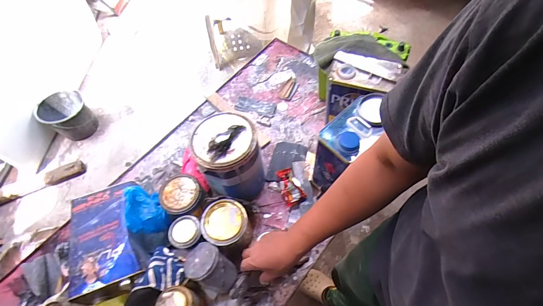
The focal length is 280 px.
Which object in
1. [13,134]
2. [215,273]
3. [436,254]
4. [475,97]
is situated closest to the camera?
[475,97]

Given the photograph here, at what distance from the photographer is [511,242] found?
0.217 m

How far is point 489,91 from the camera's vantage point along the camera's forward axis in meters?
0.212

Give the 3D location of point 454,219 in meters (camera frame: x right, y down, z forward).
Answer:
(0.167, 0.061, 0.256)

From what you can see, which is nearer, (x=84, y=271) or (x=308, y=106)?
(x=84, y=271)

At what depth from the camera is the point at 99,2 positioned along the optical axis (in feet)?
7.352

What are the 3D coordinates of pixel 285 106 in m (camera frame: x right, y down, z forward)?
(0.048, -0.162, 0.986)

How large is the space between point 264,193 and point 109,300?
449mm

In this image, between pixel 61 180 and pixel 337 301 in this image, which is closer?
pixel 337 301

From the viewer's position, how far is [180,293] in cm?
59.2

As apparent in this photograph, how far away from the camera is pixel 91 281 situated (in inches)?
24.03

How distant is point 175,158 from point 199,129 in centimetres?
25.5

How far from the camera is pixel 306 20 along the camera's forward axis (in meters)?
1.393

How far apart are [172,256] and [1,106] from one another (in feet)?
5.301

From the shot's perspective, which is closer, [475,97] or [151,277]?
[475,97]

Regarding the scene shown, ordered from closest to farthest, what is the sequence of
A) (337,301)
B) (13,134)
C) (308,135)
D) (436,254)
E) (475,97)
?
(475,97) → (436,254) → (308,135) → (337,301) → (13,134)

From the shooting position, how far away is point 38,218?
1593 mm

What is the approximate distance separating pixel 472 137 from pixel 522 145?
3.7 centimetres

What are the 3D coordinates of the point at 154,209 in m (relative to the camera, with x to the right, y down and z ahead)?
(-0.286, 0.139, 0.687)

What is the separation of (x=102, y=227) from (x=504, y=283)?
0.743 metres

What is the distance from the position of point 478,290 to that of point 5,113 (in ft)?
7.086

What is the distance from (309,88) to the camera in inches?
40.74

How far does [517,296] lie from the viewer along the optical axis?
224 mm
